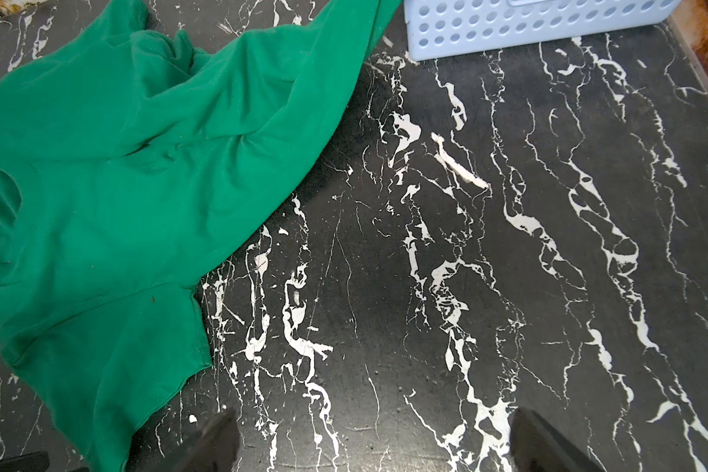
### If this photo were cropped to just its right half, would most of the green t-shirt seen at (128,175) survive the crop?
no

### Does the right side of the frame lie nearer to the pale blue perforated basket seen at (535,23) than the left side does?
yes

